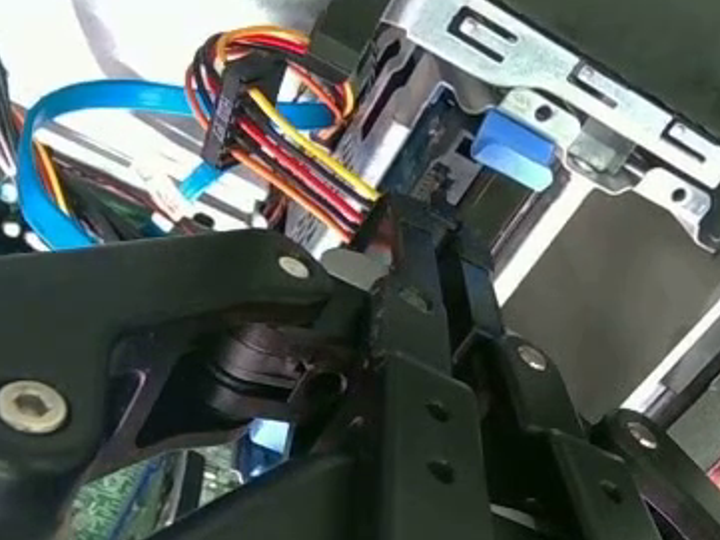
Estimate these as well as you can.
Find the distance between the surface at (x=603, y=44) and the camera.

roughly 5.4 inches

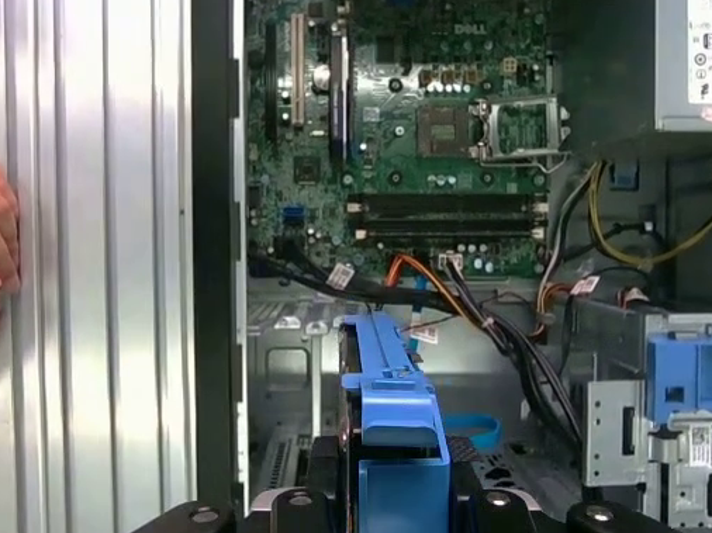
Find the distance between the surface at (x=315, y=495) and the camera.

roughly 4.5 inches

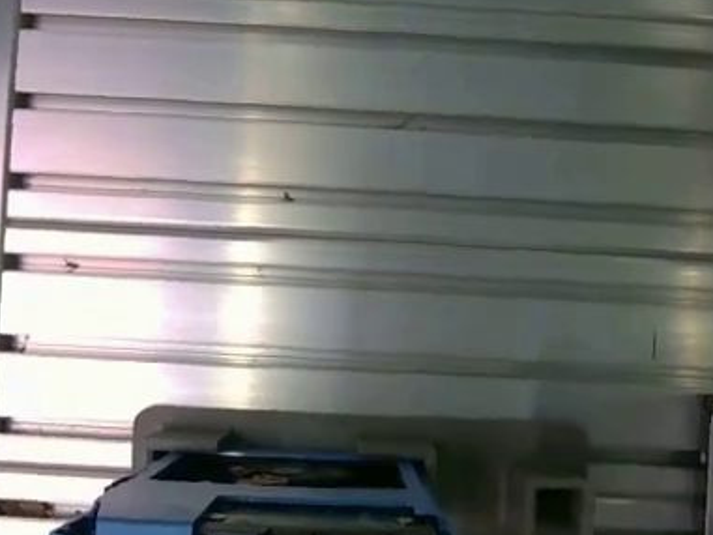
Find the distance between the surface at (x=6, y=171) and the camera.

roughly 14.5 inches

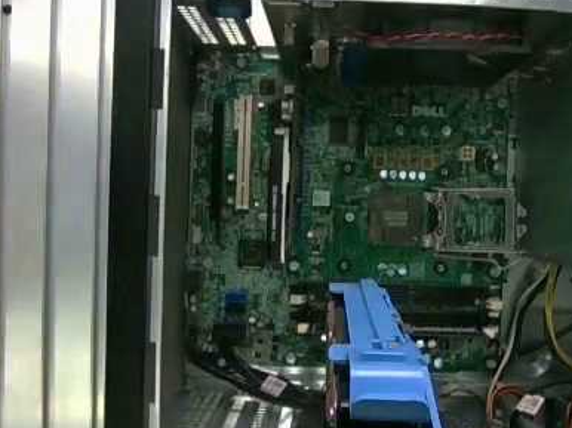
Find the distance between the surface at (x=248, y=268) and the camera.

roughly 18.1 inches

